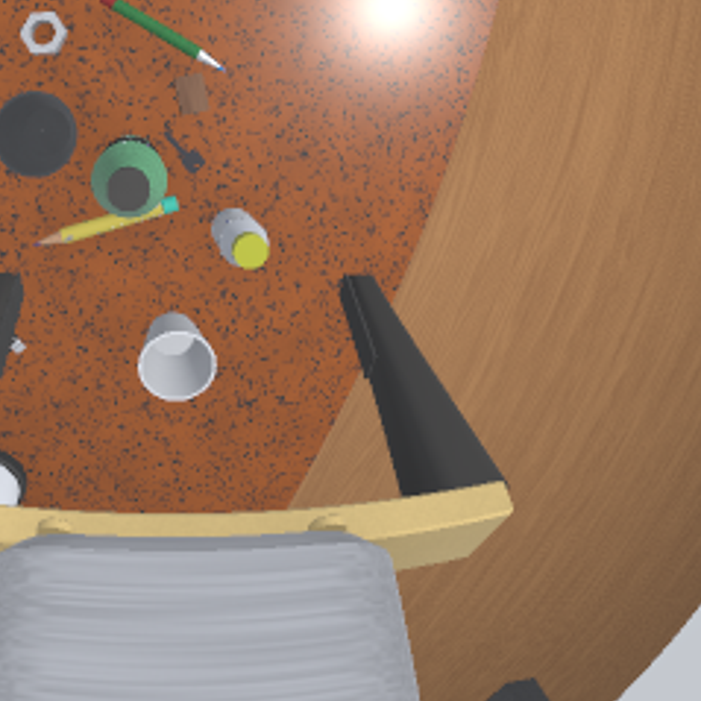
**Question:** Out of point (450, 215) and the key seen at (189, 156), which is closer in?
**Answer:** the key seen at (189, 156)

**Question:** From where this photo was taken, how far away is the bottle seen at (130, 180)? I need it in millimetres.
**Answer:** about 342 millimeters

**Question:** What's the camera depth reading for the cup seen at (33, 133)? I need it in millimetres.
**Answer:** about 438 millimeters

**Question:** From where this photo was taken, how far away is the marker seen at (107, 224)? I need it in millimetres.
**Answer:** about 488 millimeters

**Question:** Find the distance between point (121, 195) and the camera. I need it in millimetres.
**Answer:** about 344 millimeters

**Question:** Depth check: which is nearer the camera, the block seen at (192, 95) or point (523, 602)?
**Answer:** the block seen at (192, 95)

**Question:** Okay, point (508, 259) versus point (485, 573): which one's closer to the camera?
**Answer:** point (508, 259)

